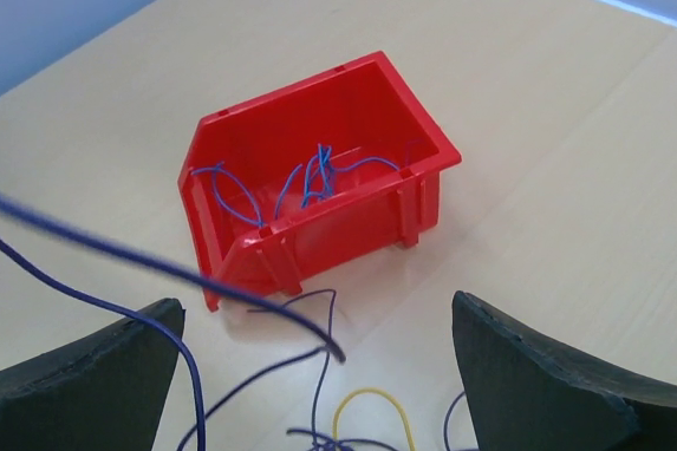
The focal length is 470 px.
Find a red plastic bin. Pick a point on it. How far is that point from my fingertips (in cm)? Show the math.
Where the fingertips would meet: at (315, 307), depth ≈ 14.9 cm
Red plastic bin: at (357, 108), depth ≈ 35.6 cm
Ahead = object depth - fingertip depth = 35.6 - 14.9 = 20.7 cm
Right of the fingertips ≈ 2.5 cm
Down from the fingertips ≈ -12.5 cm
Straight-line distance = √(ahead² + right² + down²) = √(20.7² + 2.5² + (-12.5)²) = 24.3 cm
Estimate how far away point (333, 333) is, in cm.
31.0
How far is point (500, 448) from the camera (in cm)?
10.8
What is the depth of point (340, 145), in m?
0.381
